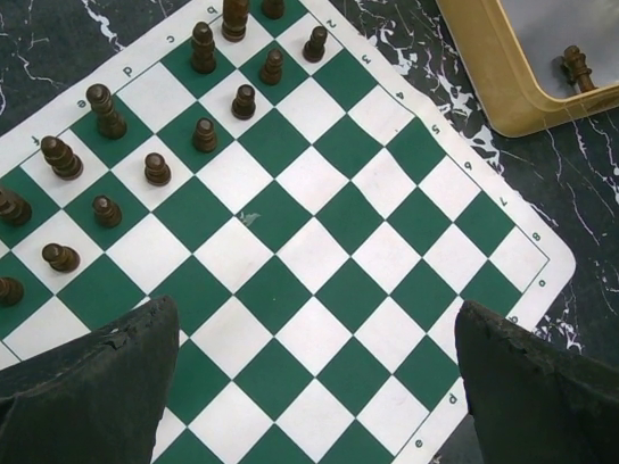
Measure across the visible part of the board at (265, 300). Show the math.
Physical span: about 33.3 cm
Edges: (58, 97), (429, 460)
Span in the image = sqrt((429 - 58)^2 + (460 - 97)^2) = 519 px
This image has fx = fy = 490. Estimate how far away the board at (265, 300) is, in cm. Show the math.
Depth = focal length * physical span / span in the image = 490 * 33.3 / 519 = 31.4 cm
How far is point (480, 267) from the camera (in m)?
0.354
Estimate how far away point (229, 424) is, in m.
0.296
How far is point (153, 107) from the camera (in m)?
0.321
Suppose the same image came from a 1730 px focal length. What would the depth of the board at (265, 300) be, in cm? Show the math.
Depth = focal length * physical span / span in the image = 1730 * 33.3 / 519 = 111.0 cm
